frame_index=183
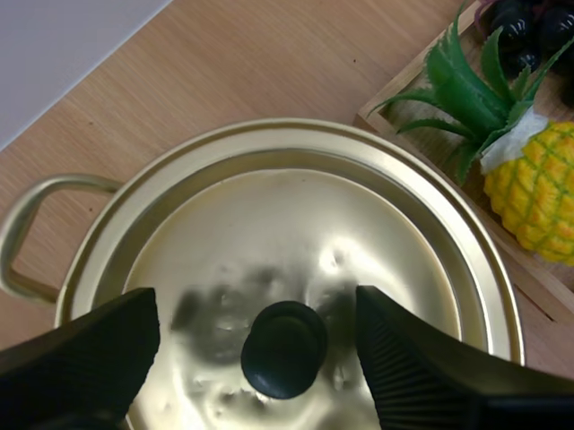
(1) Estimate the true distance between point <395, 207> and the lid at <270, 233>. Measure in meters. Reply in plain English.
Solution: The distance is about 0.050 metres.
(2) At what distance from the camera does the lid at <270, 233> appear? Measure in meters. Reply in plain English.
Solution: Close to 0.135 metres.
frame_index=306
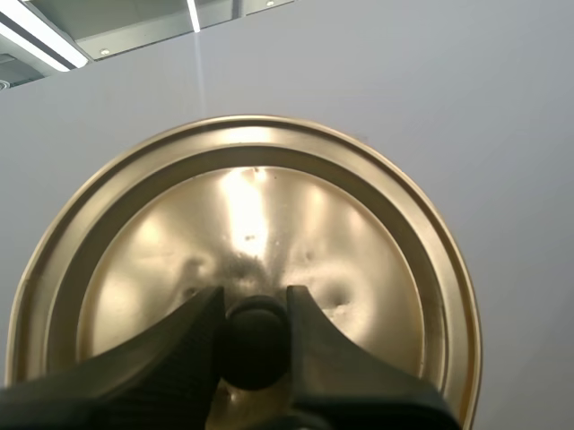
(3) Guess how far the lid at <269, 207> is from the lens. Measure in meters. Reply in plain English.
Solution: Maybe 0.145 metres.
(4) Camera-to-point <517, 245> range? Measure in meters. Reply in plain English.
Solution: Approximately 0.397 metres.
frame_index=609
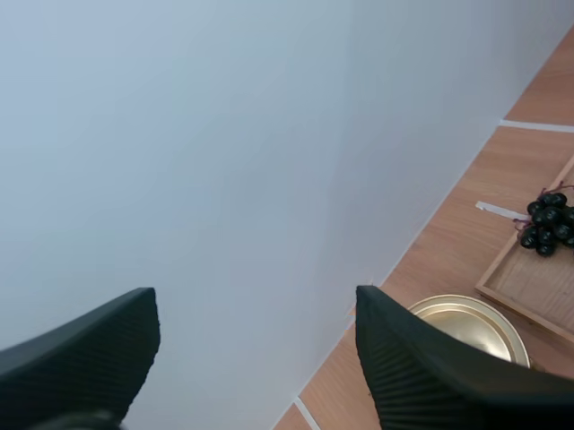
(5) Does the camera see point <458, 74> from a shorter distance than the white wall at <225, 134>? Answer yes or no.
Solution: no
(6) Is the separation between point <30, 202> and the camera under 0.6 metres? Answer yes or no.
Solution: yes
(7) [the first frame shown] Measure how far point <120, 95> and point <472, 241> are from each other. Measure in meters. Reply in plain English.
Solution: Roughly 0.219 metres in a straight line.
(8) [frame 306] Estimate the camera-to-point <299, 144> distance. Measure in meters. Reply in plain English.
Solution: 0.141 metres.
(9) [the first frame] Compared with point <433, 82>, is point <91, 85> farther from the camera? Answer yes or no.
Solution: yes
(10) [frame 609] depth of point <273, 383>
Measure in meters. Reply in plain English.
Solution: It's about 0.568 metres away.
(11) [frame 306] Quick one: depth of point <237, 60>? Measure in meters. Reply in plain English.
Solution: The depth is 0.333 metres.
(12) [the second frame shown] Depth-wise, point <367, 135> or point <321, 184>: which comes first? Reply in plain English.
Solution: Point <321, 184>.
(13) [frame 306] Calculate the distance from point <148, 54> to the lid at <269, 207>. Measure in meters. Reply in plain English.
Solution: Approximately 0.263 metres.
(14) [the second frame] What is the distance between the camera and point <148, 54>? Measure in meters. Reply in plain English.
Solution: Close to 0.323 metres.
